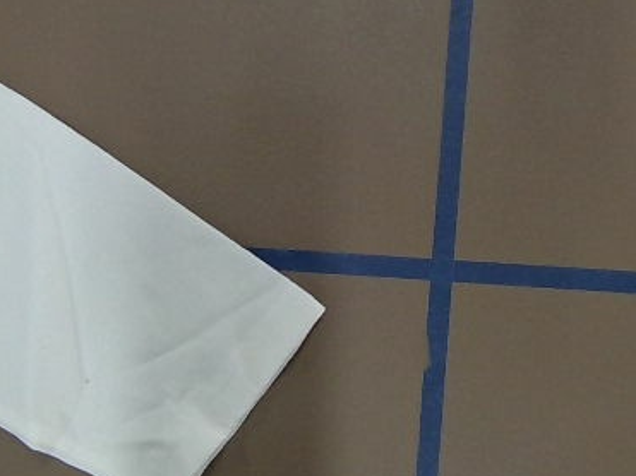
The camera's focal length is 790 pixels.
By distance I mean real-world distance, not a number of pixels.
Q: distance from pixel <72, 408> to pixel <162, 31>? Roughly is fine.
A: Measured in 3D, the distance from pixel <72, 408> to pixel <162, 31> is 185 mm.
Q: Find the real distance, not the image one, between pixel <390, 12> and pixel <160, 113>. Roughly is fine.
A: The distance of pixel <390, 12> from pixel <160, 113> is about 118 mm.
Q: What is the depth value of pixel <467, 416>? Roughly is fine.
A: The camera's distance to pixel <467, 416> comes out to 362 mm.
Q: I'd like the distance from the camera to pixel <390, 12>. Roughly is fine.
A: From where the picture was taken, pixel <390, 12> is about 370 mm away.
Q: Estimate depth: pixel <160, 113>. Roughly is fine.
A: Looking through the camera, pixel <160, 113> is about 379 mm away.
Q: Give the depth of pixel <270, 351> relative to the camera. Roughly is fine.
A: Pixel <270, 351> has a depth from the camera of 370 mm.
